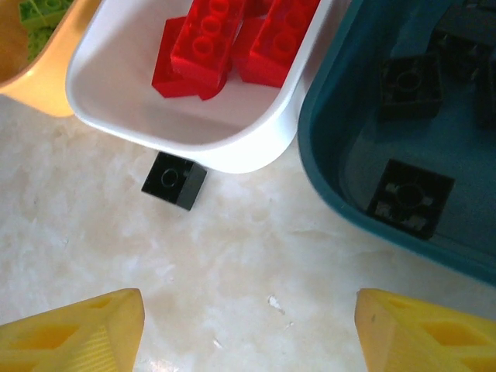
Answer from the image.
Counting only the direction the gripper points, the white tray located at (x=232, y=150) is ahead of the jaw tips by 0.08m.
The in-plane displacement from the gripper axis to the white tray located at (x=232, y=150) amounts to 0.01m to the left and 0.02m up.
